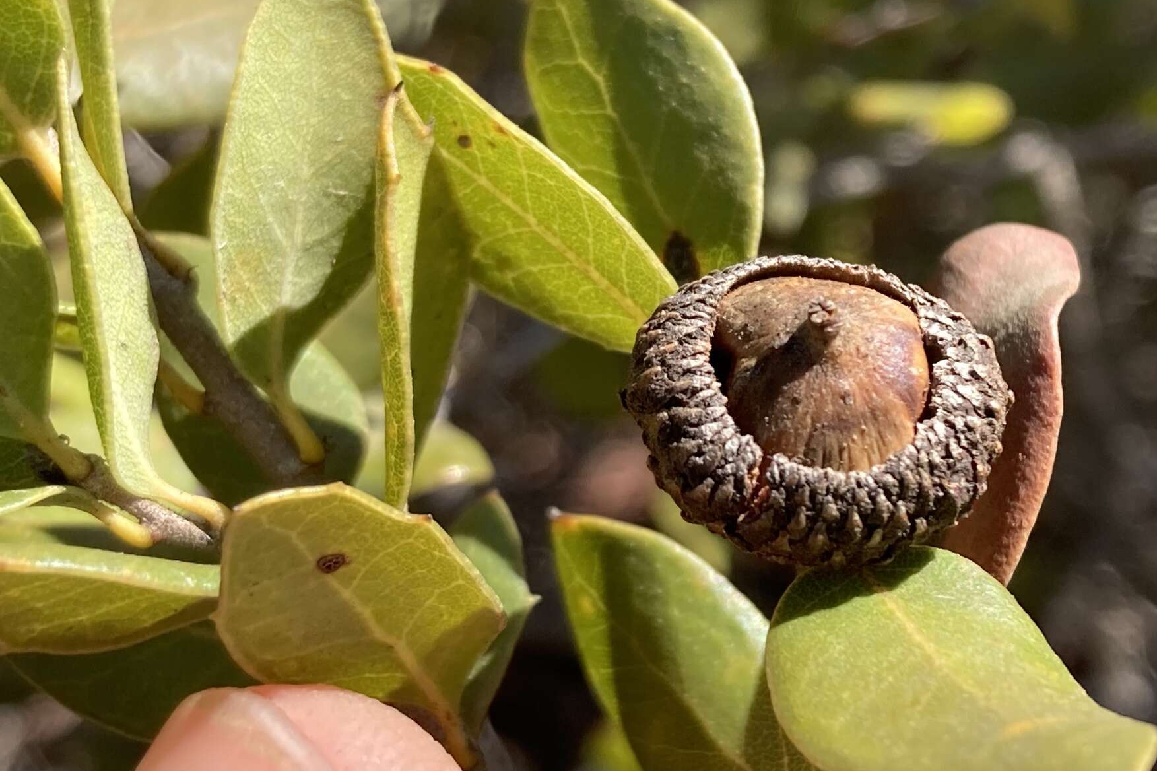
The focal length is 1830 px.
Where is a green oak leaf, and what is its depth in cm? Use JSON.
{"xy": [299, 163], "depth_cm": 8.9}
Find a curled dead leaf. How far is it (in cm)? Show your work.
Location: (1029, 363)
Edge pixels: (1005, 582), (1016, 222)
Span in pixels = sqrt((1016 - 1005)^2 + (582 - 222)^2) = 360 px
Physical span ≈ 1.7 cm
Depth = focal length * physical span / span in pixels = 1830 * 1.7 / 360 = 8.6 cm
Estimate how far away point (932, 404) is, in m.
0.08
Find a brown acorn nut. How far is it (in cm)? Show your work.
Location: (836, 417)
Edge pixels: (630, 374), (998, 441)
Span in pixels = sqrt((998 - 630)^2 + (441 - 374)^2) = 374 px
Physical span ≈ 1.7 cm
Depth = focal length * physical span / span in pixels = 1830 * 1.7 / 374 = 8.3 cm
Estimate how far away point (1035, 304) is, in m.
0.09
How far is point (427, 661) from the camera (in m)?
0.09
